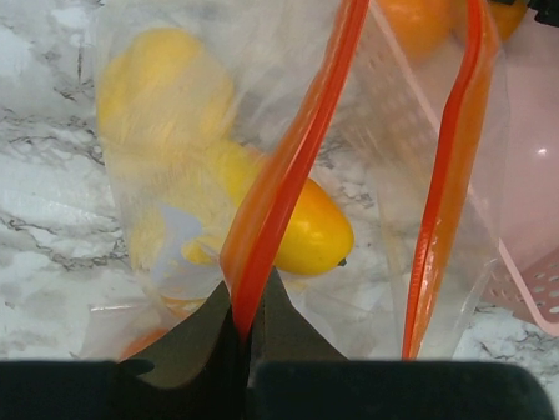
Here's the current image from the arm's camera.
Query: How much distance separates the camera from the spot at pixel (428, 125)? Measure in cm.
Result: around 29.9 cm
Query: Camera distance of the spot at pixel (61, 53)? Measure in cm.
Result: around 33.5 cm
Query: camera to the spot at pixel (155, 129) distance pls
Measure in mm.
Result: around 323 mm
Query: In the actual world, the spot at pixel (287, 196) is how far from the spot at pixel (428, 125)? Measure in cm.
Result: around 21.4 cm
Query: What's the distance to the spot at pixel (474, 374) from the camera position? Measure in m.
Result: around 0.033 m
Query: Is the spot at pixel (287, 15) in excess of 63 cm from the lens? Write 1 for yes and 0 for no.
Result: 0
